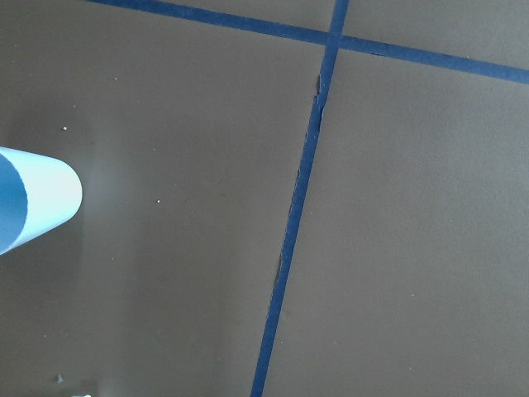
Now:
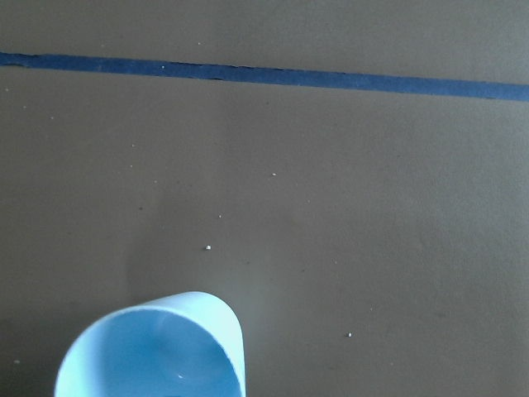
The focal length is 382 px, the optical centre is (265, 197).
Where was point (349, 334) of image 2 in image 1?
[158, 201]
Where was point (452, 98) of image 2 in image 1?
[252, 33]
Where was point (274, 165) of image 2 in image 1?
[115, 70]
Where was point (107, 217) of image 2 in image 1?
out of view
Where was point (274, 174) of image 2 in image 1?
[115, 79]
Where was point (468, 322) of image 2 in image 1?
[241, 201]
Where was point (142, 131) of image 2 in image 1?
[21, 34]
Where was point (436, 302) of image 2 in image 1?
[220, 184]
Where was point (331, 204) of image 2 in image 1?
[154, 105]
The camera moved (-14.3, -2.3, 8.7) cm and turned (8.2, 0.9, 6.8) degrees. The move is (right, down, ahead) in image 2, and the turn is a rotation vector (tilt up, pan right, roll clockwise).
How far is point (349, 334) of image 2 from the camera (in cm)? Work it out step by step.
Match in image 1: (158, 201)
Lens distortion: small
With the camera's turn undone = (158, 201) rotated by (-8.2, -0.9, -6.8) degrees = (154, 269)
Parallax in x = 154 - 349 = -195 px
Pixels from centre = 154 - 265 = -111 px
Depth = (focal length · move right - pixels from centre · move ahead) / parallax = (382 · (-14.3) - (-111) · 8.7) / (-195) = (-5462.6 - (-965.7)) / (-195) = -4496.9 / (-195) = 23.1 cm
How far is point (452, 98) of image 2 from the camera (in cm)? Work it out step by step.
Match in image 1: (252, 33)
Lens distortion: small
With the camera's turn undone = (252, 33) rotated by (-8.2, -0.9, -6.8) degrees = (231, 97)
Parallax in x = 231 - 452 = -221 px
Pixels from centre = 231 - 265 = -34 px
Depth = (focal length · move right - pixels from centre · move ahead) / parallax = (382 · (-14.3) - (-34) · 8.7) / (-221) = (-5462.6 - (-295.8)) / (-221) = -5166.8 / (-221) = 23.4 cm
